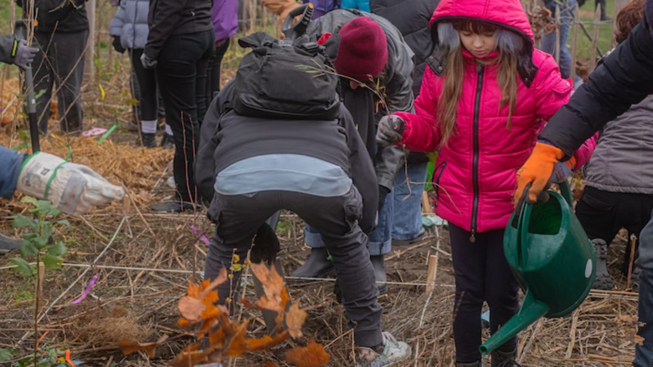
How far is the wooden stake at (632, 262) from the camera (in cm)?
402.3
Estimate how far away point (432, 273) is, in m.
4.156
